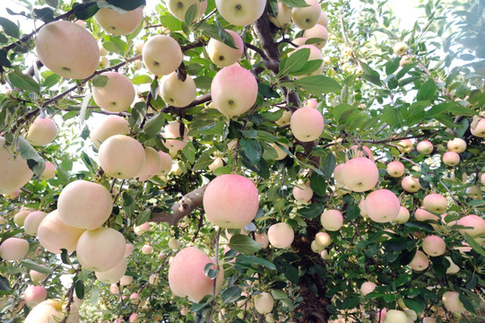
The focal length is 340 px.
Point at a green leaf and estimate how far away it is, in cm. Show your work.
Pixel: (244, 244)
Edge pixels: (229, 240), (261, 248)
Size in the image = sqrt((261 - 229)**2 + (248 - 240)**2) = 33 px
Physical size ~ 5.1 cm
Distance = focal length * physical size / size in the image = 340 * 5.1 / 33 = 52.5 cm
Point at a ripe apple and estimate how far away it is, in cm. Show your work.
Pixel: (67, 49)
Edge pixels: (38, 32), (97, 67)
Size in the image = sqrt((97 - 38)**2 + (67 - 32)**2) = 69 px
Physical size ~ 9.0 cm
Distance = focal length * physical size / size in the image = 340 * 9.0 / 69 = 44.3 cm
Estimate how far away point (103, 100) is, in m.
0.563
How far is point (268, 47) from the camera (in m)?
0.663
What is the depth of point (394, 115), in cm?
72.2
